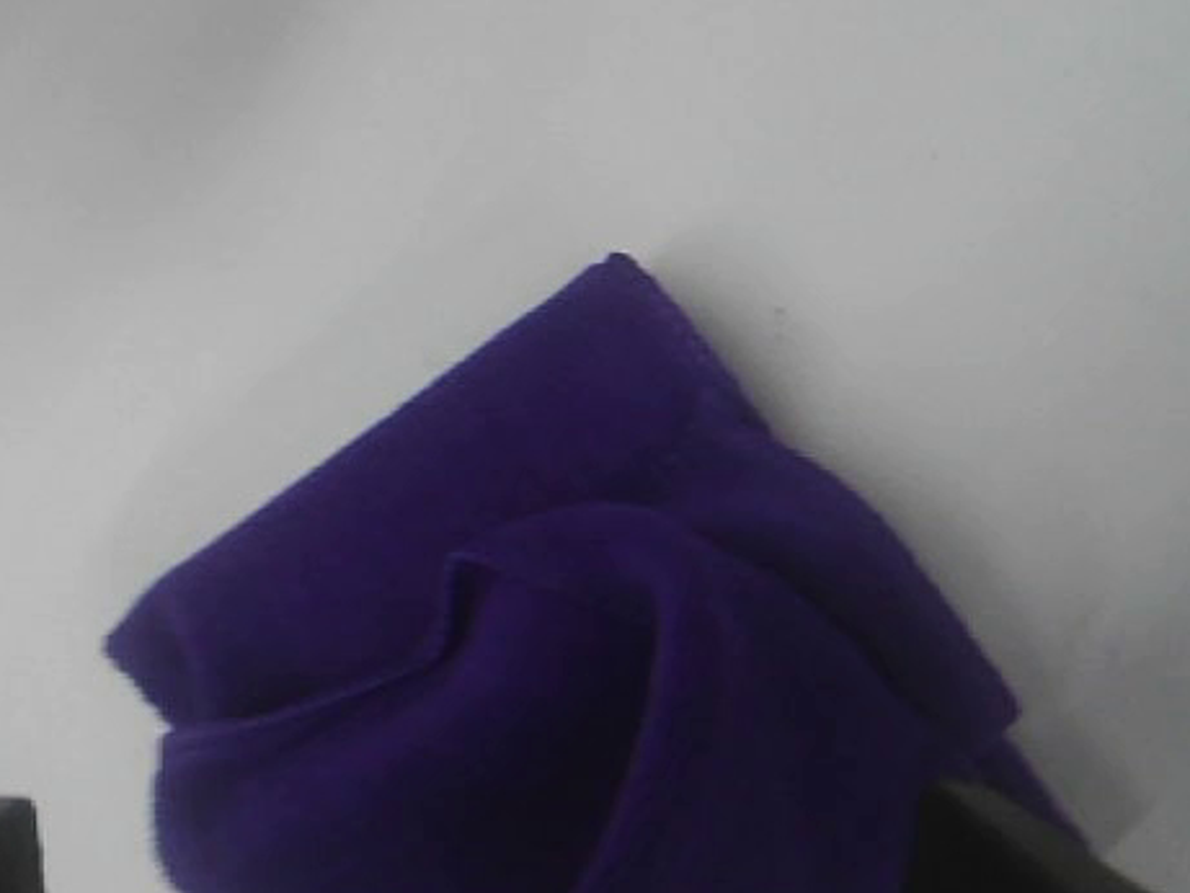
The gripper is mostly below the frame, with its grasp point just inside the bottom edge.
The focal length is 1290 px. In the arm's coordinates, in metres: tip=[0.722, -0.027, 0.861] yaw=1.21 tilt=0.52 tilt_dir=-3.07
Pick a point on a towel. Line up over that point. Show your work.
Towel: at (569, 829)
Where the gripper would land: (575, 807)
Gap right in the image ~ -0.002 m
Gap up in the image ~ -0.004 m
Image right, in the arm's axes = (cos(yaw), sin(yaw)) = (cos(1.21), sin(1.21)) = (0.353, 0.936)
Image up, in the arm's axes = (-sin(yaw), cos(yaw)) = (-0.936, 0.353)
Move = gap right * image right + gap up * image up = -0.002 * (0.353, 0.936) + (-0.004) * (-0.936, 0.353) = (0.003, -0.003) m
Goal = tip + move = (0.722, -0.027) + (0.003, -0.003) = (0.725, -0.030) m
Distance to move = sqrt(0.003**2 + (-0.003)**2) = 0.004 m
Already lined up (within 0.02 m)? 0.004 < 0.02, so yes
